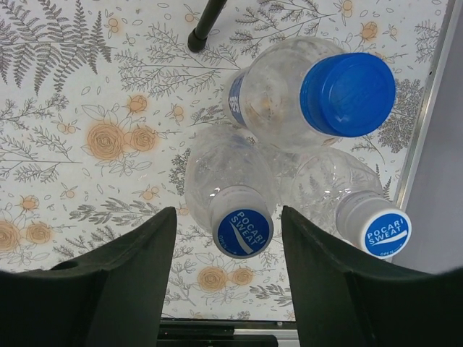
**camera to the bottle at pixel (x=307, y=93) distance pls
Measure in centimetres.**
10.7

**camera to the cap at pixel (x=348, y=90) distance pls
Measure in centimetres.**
9.8

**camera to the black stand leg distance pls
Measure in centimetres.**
27.5

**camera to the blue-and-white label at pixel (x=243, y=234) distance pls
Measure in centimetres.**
13.4

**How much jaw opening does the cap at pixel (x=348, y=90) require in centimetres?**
3.3

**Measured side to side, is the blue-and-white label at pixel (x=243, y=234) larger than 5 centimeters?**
no

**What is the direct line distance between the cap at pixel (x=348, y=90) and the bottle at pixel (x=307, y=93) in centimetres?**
1.5

